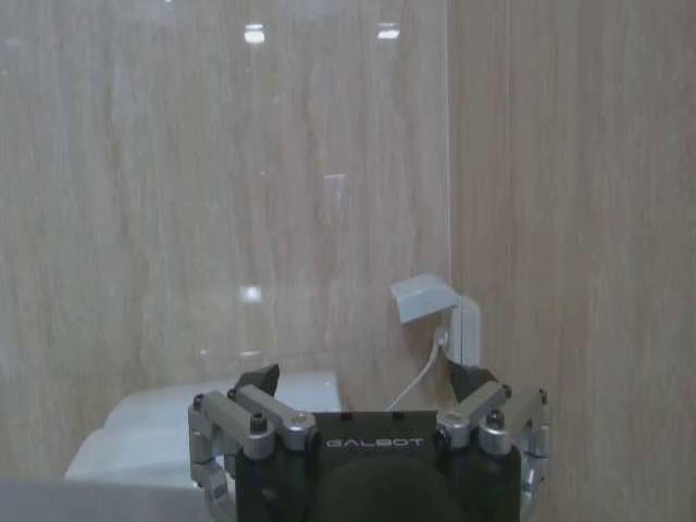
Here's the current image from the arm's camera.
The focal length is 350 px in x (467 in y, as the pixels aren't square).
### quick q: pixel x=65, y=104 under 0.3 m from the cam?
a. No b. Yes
a

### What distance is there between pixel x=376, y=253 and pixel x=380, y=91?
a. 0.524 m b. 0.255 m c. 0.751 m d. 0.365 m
b

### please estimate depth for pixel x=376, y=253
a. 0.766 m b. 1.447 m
a

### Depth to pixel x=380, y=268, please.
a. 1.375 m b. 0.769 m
b

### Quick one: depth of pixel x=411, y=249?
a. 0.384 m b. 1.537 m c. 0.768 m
c

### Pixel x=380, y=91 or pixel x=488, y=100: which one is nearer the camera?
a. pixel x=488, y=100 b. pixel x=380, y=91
a

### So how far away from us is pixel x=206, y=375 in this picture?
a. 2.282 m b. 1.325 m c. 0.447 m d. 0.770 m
d

